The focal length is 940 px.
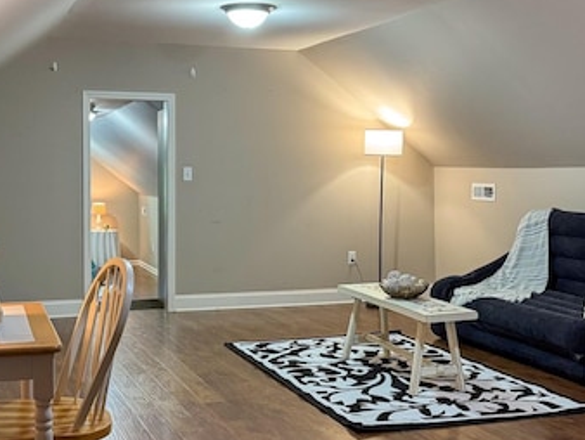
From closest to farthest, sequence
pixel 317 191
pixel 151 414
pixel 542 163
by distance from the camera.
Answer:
pixel 151 414, pixel 542 163, pixel 317 191

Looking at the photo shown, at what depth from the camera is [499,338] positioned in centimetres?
585

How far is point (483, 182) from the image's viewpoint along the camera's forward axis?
7796 mm

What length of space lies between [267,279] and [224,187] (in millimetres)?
871

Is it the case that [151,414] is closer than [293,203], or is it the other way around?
[151,414]

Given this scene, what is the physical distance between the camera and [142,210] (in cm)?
1053

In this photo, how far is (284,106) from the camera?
8.09 m

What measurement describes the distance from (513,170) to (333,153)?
5.38 feet

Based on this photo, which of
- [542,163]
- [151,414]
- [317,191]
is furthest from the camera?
[317,191]

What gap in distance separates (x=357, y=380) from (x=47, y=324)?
2596 millimetres

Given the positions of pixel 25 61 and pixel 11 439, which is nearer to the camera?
pixel 11 439

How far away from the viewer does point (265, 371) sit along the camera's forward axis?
5.42m

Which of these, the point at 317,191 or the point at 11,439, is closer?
the point at 11,439

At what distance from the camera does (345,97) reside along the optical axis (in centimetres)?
823

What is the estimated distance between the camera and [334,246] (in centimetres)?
828

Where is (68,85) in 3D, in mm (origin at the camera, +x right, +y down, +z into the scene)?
(-1763, -1051, 7521)

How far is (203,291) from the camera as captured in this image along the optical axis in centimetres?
793

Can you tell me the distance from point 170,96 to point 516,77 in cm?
296

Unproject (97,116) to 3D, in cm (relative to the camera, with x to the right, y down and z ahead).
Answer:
(-207, -109, 1015)

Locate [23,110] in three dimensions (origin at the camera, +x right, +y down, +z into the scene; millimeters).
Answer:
(-2082, -846, 7389)

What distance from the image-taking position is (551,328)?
523 cm

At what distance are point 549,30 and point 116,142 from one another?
586 centimetres

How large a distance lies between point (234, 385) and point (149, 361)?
86cm
